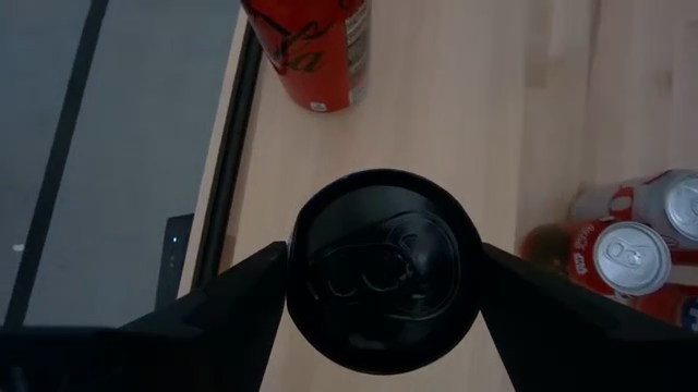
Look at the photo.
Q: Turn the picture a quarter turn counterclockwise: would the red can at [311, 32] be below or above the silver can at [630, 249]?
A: below
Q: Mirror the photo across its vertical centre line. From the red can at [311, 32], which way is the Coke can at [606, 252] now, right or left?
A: left
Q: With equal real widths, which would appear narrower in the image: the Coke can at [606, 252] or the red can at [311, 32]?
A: the Coke can
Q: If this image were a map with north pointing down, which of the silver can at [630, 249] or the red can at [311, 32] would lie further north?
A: the silver can
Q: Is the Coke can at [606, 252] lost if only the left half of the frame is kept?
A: yes
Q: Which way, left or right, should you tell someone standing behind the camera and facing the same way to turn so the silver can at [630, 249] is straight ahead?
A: right
